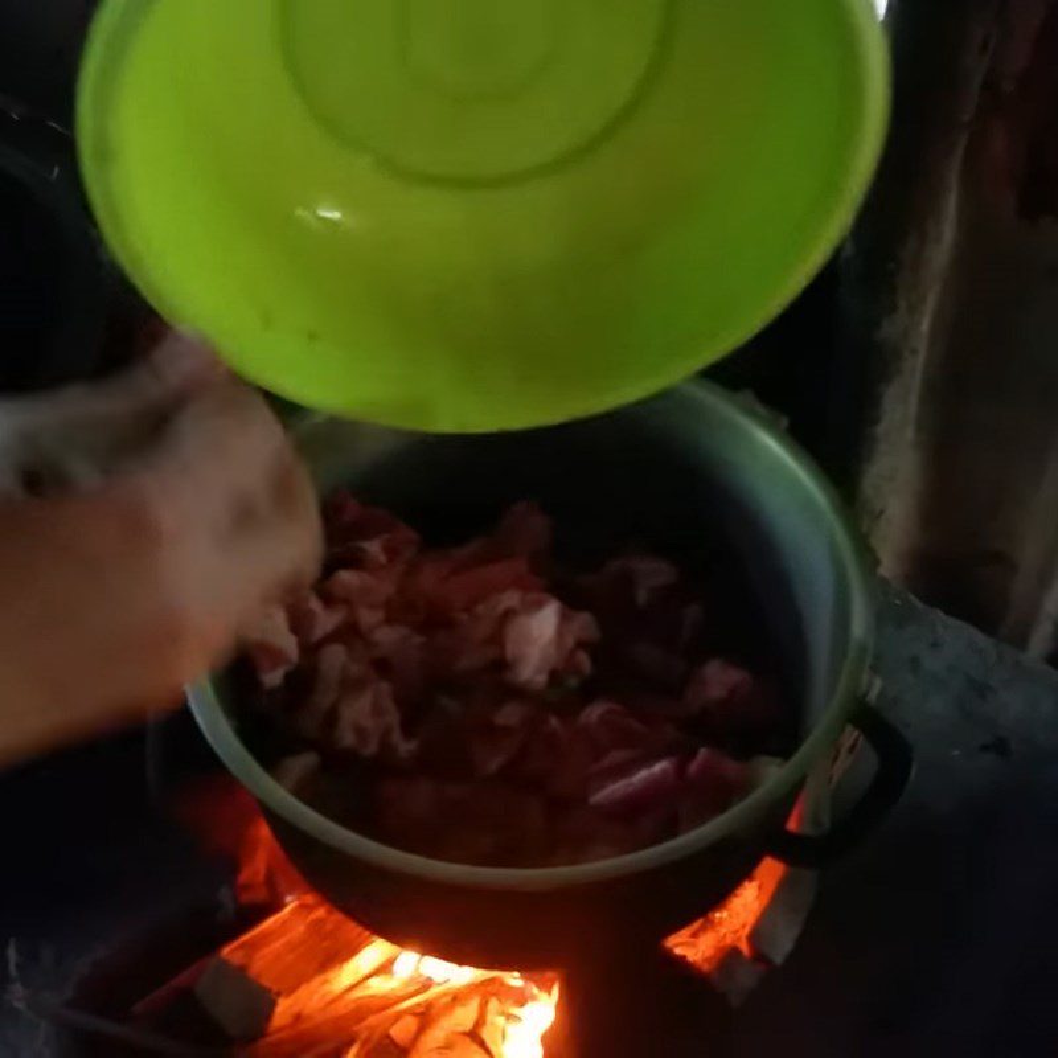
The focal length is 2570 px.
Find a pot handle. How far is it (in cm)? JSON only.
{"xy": [864, 807], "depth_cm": 101.3}
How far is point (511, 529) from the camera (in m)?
1.154
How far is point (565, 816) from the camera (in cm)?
106.4
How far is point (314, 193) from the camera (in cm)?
103.2
